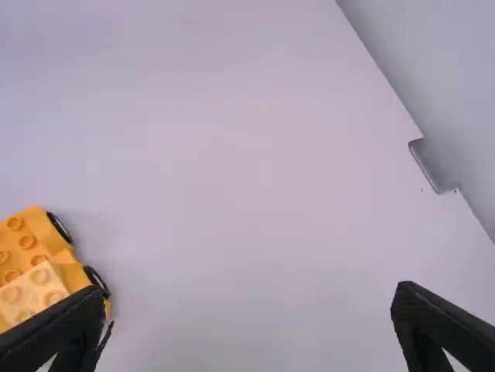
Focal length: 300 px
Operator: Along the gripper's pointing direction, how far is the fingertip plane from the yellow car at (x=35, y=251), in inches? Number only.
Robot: 3.6
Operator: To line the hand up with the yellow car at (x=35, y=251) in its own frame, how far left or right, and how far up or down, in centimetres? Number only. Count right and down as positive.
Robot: -14.3, 5.1
